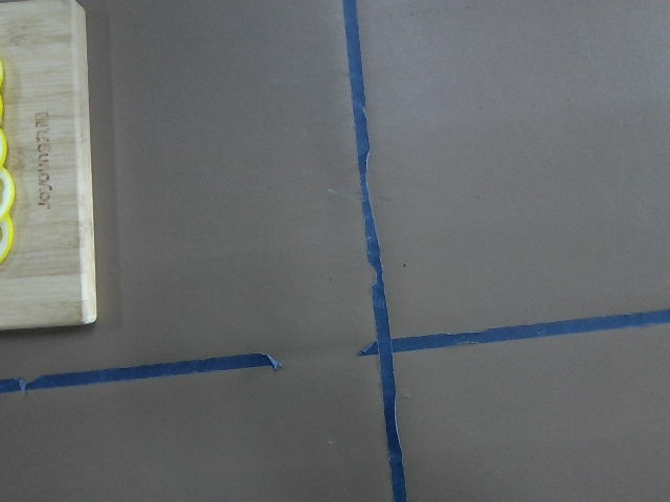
From the camera, how far is the spot at pixel (618, 210)?

about 35.5cm

How far is the spot at pixel (190, 157) from where the picture was taken?

about 36.5cm

distance camera the spot at pixel (525, 264)

about 35.5cm

How far back from the lens is the spot at pixel (39, 146)?

about 35.1cm

what depth is the spot at pixel (402, 212) at

about 35.9cm

How far into the scene is the spot at pixel (20, 264), counting from the camera?

about 34.7cm

Find the distance between the spot at pixel (528, 393) and the camera.

about 35.0cm

